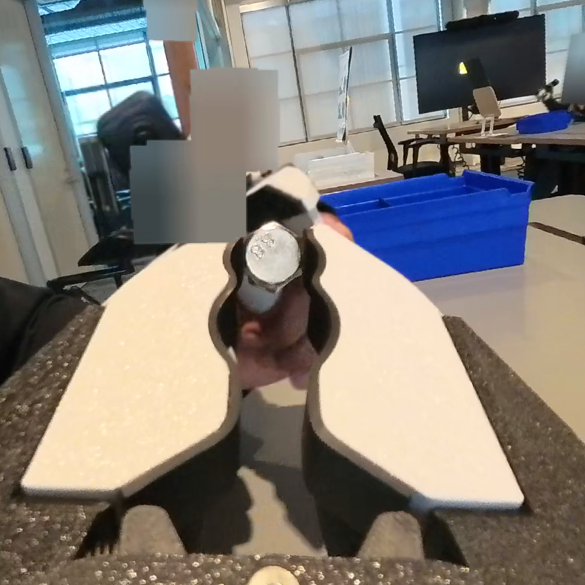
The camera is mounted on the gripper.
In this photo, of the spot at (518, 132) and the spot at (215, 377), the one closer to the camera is the spot at (215, 377).
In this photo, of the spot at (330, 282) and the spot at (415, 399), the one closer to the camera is the spot at (415, 399).
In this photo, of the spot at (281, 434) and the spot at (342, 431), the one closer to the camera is the spot at (342, 431).
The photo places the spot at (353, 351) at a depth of 3.3 inches.
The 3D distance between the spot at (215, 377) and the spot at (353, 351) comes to 0.9 inches.
